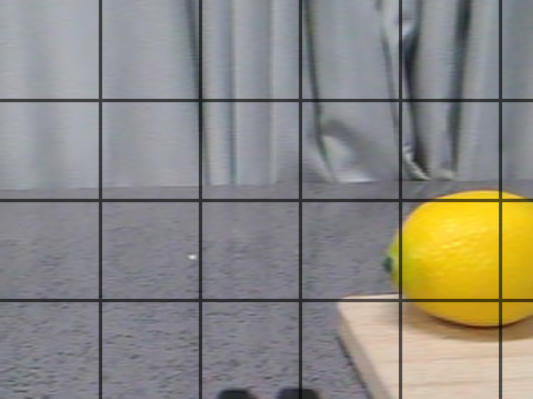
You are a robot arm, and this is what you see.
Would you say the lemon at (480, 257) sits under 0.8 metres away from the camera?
yes
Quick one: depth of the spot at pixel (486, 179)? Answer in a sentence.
The spot at pixel (486, 179) lies at roughly 0.780 metres from the camera.
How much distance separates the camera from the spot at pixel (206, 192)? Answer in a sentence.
The depth of the spot at pixel (206, 192) is 0.726 metres.
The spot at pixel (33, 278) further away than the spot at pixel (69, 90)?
no
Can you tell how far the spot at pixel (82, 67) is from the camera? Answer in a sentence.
Along the camera's viewing axis, the spot at pixel (82, 67) is 0.716 metres out.
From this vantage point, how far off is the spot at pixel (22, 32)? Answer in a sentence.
Along the camera's viewing axis, the spot at pixel (22, 32) is 0.717 metres out.
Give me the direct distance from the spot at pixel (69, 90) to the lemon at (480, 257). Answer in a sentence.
The actual distance between the spot at pixel (69, 90) and the lemon at (480, 257) is close to 0.464 metres.
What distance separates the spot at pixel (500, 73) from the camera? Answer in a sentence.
The distance from the camera to the spot at pixel (500, 73) comes out to 0.755 metres.
